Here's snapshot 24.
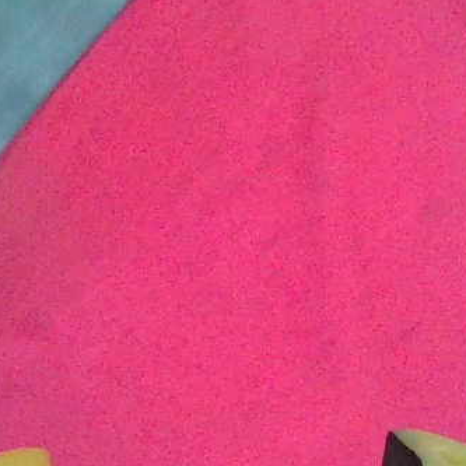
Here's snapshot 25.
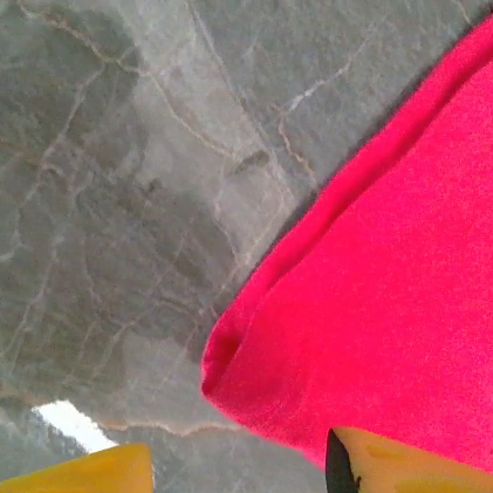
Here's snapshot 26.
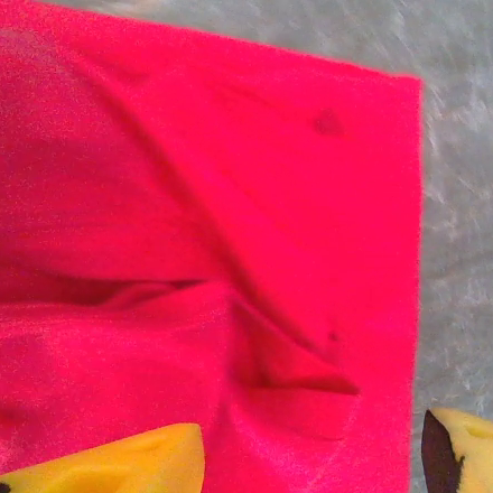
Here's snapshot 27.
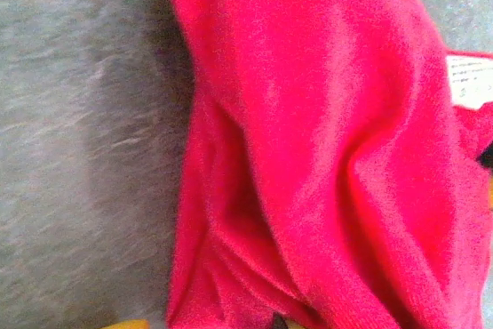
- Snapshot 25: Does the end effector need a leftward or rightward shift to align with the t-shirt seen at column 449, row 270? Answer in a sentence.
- To grasp the t-shirt seen at column 449, row 270, the jaws have to slide right.
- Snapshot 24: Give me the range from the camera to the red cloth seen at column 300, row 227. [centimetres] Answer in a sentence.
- Measured from the camera, the red cloth seen at column 300, row 227 is 29.1 centimetres away.
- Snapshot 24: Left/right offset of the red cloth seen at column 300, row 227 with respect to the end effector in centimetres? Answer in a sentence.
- The side offset from the fingertips to the red cloth seen at column 300, row 227 works out to 4.4 centimetres to the right.
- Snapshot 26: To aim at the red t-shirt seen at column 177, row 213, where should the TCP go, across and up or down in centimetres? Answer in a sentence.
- Getting the TCP in line with the red t-shirt seen at column 177, row 213 takes 6.1 centimetres to the left and 0.9 centimetres up.
